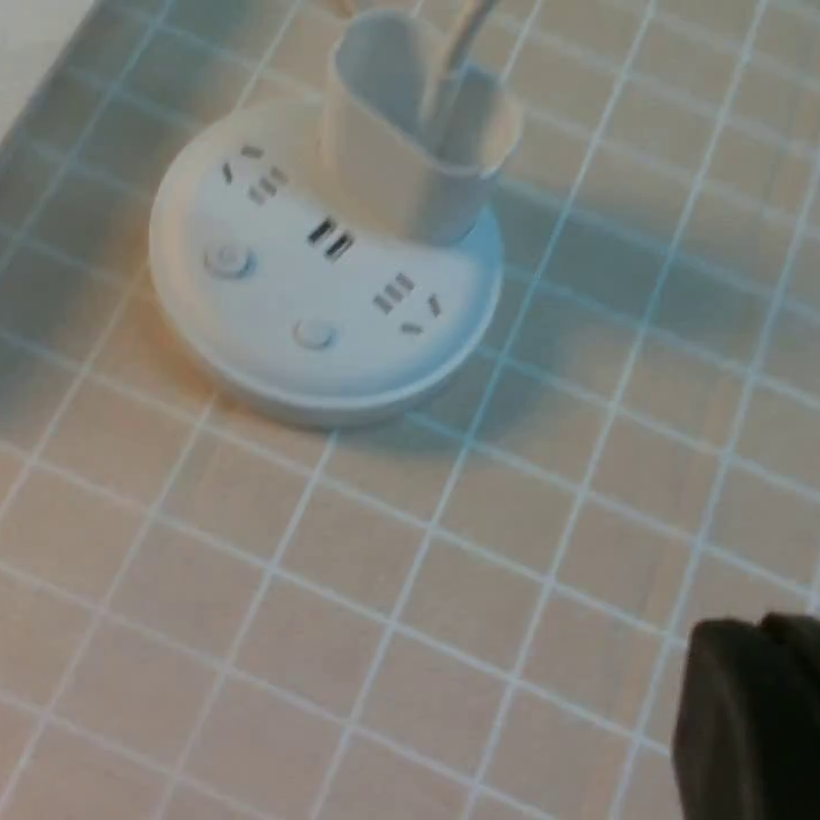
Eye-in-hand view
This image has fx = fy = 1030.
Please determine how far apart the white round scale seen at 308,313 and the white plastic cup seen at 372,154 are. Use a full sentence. The real-world distance between the white round scale seen at 308,313 and the white plastic cup seen at 372,154 is approximately 2.4 inches.
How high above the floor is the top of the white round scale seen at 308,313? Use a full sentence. The top of the white round scale seen at 308,313 is 1.4 inches above the floor.
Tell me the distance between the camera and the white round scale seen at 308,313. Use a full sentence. The range from the camera to the white round scale seen at 308,313 is 14.8 inches.
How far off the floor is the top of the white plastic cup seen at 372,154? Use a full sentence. Measured up from the floor, the highest point of the white plastic cup seen at 372,154 is at 3.4 inches.
